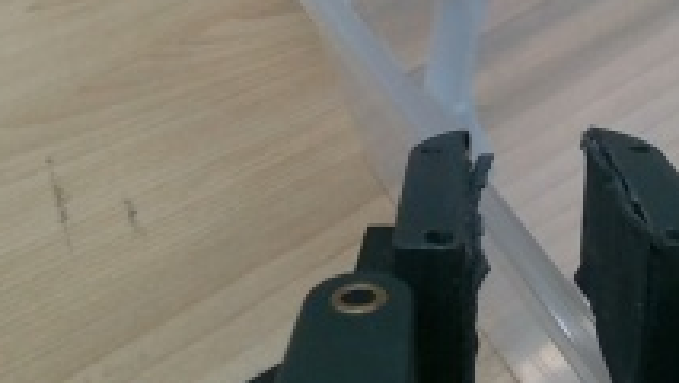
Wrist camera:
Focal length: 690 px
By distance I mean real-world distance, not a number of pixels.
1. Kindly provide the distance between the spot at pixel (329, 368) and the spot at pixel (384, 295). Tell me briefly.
Looks like 1.2 centimetres.
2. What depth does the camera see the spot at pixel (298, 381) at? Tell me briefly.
6.3 centimetres from the camera.
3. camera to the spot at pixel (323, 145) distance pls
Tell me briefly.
30.0 centimetres, roughly.
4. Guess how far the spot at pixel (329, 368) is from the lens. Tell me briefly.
It's about 6.4 centimetres away.
